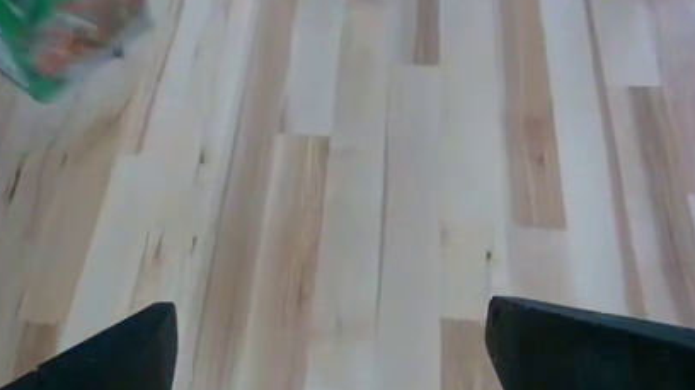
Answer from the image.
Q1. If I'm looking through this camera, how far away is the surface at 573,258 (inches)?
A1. 16.2 inches

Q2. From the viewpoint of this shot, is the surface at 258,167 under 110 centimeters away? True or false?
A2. True

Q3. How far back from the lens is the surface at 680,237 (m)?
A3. 0.423 meters

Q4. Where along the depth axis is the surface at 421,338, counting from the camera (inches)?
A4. 14.9 inches

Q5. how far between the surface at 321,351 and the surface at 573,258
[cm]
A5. 19.2 centimeters

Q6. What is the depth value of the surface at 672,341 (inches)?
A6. 3.0 inches

